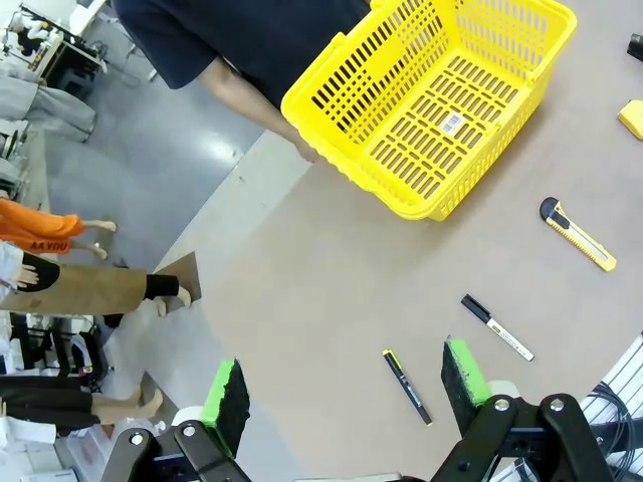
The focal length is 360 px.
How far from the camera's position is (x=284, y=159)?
1836 mm

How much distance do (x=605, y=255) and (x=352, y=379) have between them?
1.400ft

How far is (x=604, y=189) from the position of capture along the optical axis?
1.365 feet

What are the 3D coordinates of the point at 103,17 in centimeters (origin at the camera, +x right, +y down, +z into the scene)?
(-172.5, -180.3, 213.8)

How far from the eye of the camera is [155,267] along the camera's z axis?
7.177 ft

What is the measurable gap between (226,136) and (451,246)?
6.254 ft

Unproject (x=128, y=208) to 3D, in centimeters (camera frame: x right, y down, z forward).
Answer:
(-144.7, -26.0, 248.4)

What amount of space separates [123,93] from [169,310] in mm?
2391

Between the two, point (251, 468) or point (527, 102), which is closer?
point (527, 102)

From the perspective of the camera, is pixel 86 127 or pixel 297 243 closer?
pixel 297 243

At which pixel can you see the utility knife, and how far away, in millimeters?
(578, 234), 424 millimeters

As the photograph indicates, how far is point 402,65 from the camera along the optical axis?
0.534 metres

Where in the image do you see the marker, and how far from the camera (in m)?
[497, 325], 0.458 m

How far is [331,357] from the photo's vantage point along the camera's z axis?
56.8cm

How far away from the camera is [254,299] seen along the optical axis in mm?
658

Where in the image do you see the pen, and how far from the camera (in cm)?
(407, 384), 49.7 cm

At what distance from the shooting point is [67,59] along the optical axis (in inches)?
129.17

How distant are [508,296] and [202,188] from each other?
6.454ft

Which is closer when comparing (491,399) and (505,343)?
(491,399)

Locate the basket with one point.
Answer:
[337, 75]

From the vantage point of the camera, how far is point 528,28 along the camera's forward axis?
14.96 inches
